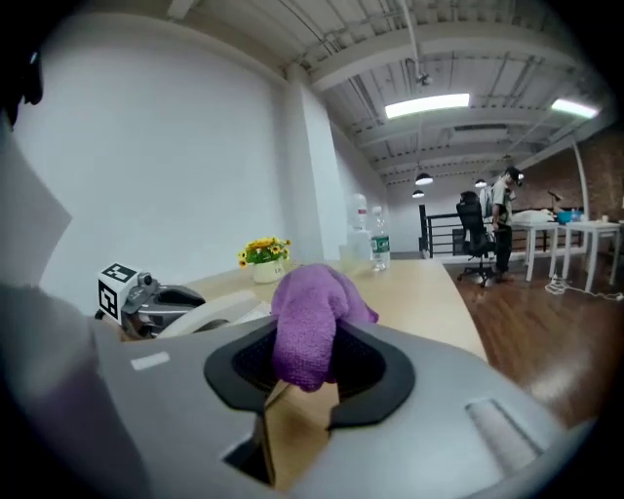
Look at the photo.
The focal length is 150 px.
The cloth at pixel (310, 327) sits 8.1 cm from the camera.
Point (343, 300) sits 9.8 cm from the camera.
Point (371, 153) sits 390.3 cm from the camera.
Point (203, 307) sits 16.8 cm from the camera.
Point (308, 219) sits 125.1 cm from the camera.
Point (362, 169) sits 332.0 cm from the camera.
